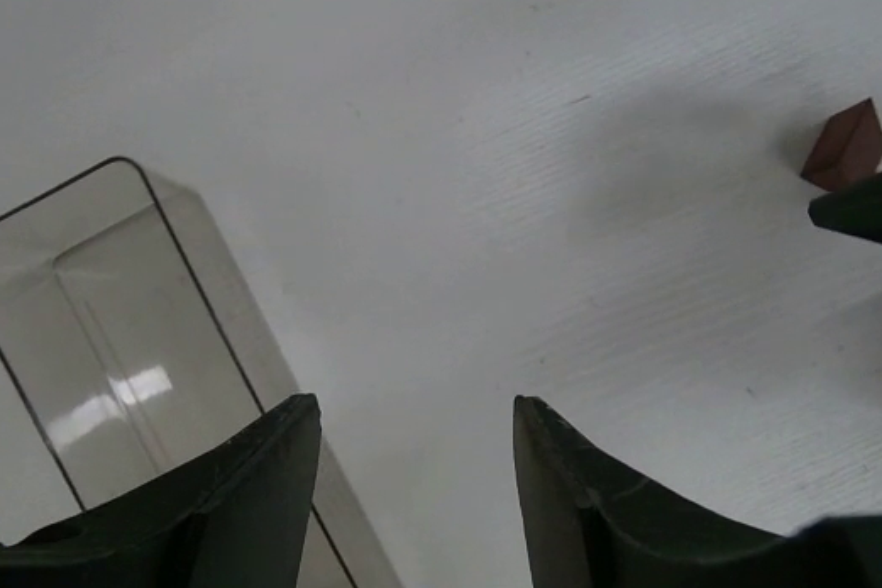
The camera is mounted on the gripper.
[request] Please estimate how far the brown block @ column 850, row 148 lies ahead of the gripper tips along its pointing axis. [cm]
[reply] 13.9 cm
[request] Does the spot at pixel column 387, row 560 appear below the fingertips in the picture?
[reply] yes
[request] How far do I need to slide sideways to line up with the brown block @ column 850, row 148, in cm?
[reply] right by 17.0 cm
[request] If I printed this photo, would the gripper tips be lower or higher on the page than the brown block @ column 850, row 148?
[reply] lower
